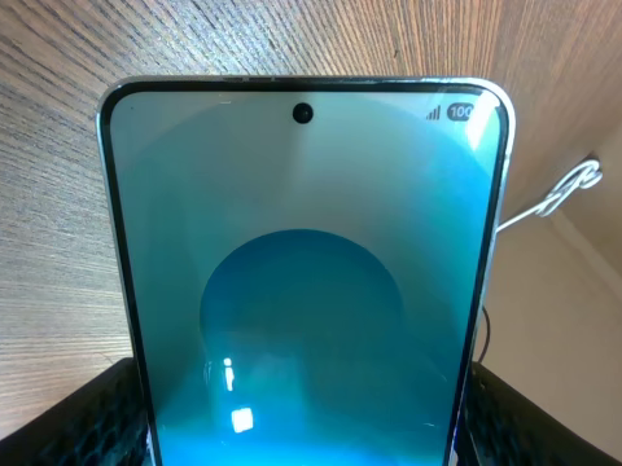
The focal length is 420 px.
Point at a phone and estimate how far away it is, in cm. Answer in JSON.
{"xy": [306, 188], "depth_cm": 7.4}
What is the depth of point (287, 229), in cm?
7.7
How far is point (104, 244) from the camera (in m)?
0.180
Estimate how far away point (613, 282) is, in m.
0.800
